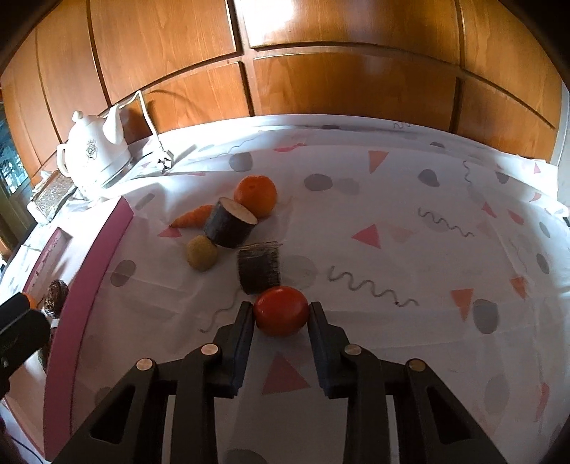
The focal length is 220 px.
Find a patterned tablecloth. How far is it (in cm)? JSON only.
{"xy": [410, 250], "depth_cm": 15.4}
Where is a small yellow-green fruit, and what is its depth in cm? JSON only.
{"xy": [202, 252], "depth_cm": 15.6}
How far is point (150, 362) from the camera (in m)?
0.065
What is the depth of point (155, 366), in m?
0.065
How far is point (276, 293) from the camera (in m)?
0.115
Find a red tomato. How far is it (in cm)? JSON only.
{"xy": [281, 311], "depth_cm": 10.9}
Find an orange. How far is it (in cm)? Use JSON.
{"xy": [255, 195], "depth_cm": 18.1}
